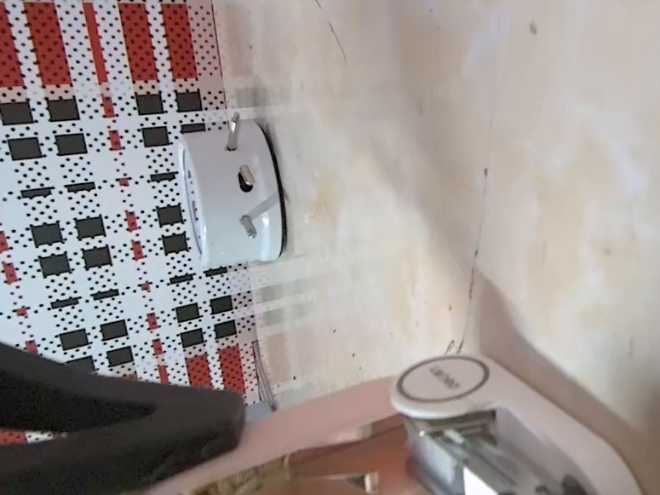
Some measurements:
whats closer to the camera the spot at (x=601, y=479) or the spot at (x=295, y=194)
the spot at (x=601, y=479)

does the spot at (x=623, y=228) sit closer to the lens than the spot at (x=89, y=225) does
(Y/N)
Y

Can you tell me whether the spot at (x=244, y=347) or the spot at (x=108, y=442) is closer to the camera?
the spot at (x=108, y=442)

Give me the depth of the spot at (x=3, y=336). Answer in inches.
28.1 inches

